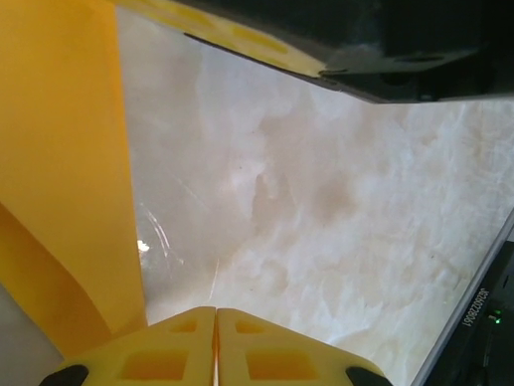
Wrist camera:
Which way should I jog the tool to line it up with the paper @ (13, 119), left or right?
Left
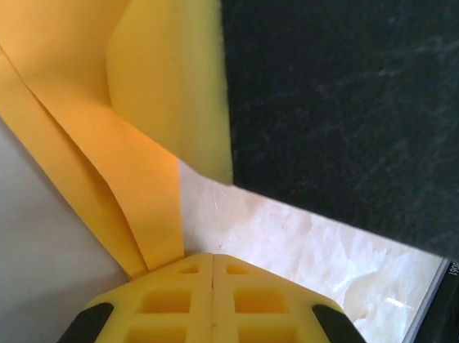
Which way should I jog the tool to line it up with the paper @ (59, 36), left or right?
Left
